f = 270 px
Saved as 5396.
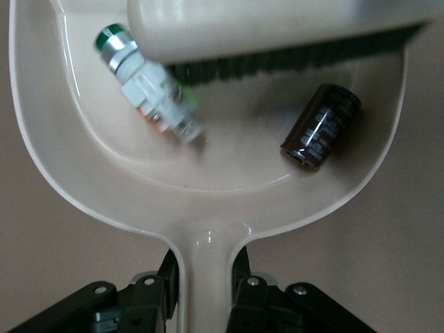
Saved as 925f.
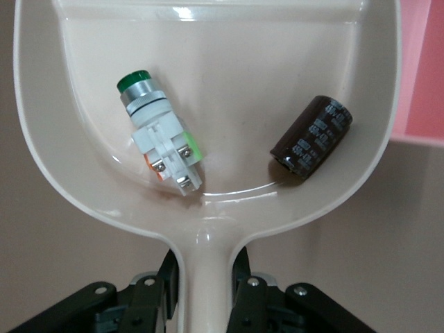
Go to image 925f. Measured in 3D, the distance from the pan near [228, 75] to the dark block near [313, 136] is 7.7 cm.
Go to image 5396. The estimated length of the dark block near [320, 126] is 5.5 cm.
